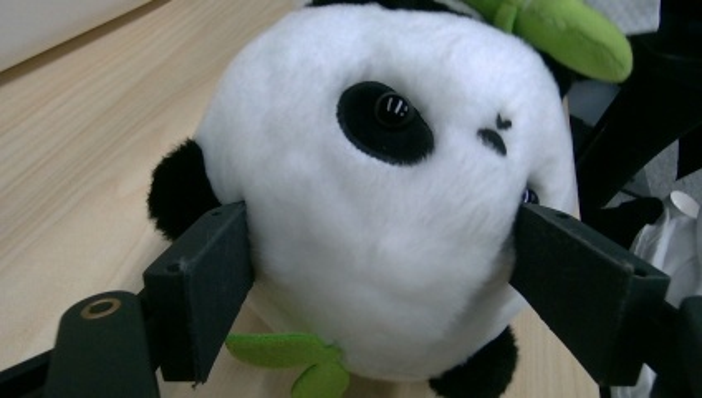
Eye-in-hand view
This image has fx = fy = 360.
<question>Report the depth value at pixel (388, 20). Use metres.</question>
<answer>0.104 metres</answer>
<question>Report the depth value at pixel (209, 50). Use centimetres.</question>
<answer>24.4 centimetres</answer>
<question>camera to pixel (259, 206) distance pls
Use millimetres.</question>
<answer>89 millimetres</answer>
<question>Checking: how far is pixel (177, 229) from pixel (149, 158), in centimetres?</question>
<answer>10.9 centimetres</answer>
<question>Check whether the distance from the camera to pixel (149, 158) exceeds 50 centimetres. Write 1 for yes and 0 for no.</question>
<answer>0</answer>
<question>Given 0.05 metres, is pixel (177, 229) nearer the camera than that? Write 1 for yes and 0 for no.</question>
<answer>0</answer>
